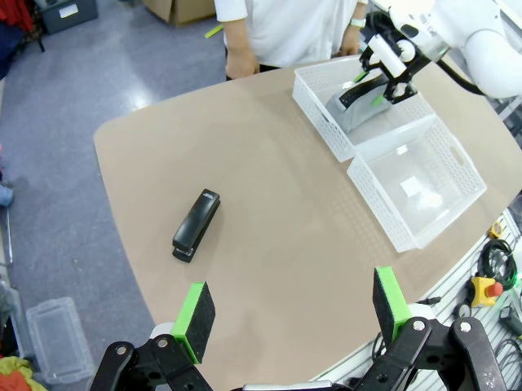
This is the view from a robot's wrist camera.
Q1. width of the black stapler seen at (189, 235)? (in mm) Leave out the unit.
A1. 37

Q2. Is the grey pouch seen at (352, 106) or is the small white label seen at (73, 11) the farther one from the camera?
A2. small white label

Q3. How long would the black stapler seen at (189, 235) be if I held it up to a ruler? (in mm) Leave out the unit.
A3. 119

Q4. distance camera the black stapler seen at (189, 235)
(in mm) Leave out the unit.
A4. 422

